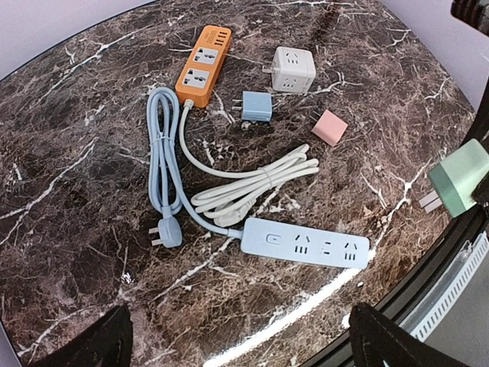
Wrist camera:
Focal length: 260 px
Suppose the orange power strip leans over sideways onto the white cube socket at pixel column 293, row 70. Which side of the orange power strip should be propped, left or right, camera's view?
1. right
2. left

1

When painting this scene from back to front, would the green adapter be painted after the white cube socket?
1. yes
2. no

1

To bring the camera into contact with one of the green adapter or the pink block at pixel column 330, row 128, which needs more travel?
1. the green adapter
2. the pink block

2

After rotating the image 180 degrees, does the green adapter appear to the left of the orange power strip?
1. yes
2. no

1

From this camera angle, which side of the white cube socket should you avoid searching to find the green adapter: right or left?
1. left
2. right

1

Using screen coordinates where y increases downward, is the dy needed to move a cursor from the white cube socket to the green adapter negative or positive?
1. positive
2. negative

1

